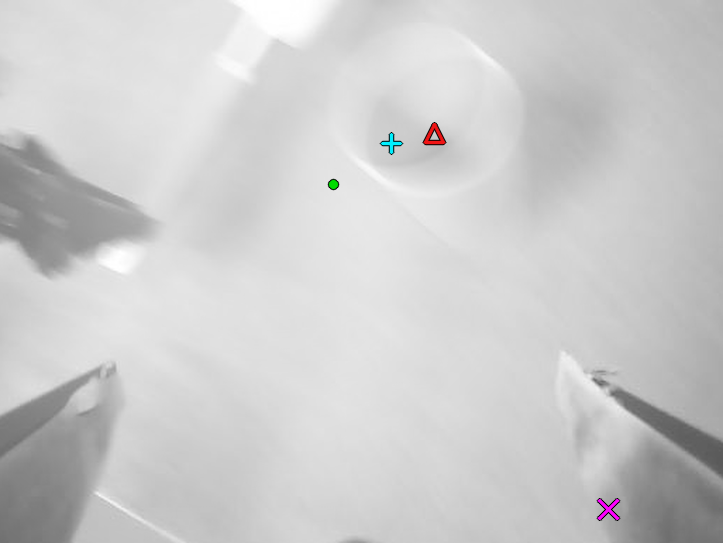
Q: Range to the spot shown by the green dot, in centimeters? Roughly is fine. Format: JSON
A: {"value_cm": 45}
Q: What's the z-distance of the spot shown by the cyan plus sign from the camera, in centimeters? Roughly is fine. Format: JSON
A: {"value_cm": 36}
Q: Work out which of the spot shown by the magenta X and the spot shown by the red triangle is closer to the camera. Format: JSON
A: {"value": "spot shown by the magenta X"}
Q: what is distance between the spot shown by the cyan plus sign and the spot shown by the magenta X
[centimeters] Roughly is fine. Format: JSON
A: {"value_cm": 27}
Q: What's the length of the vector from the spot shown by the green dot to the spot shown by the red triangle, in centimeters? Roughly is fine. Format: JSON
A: {"value_cm": 10}
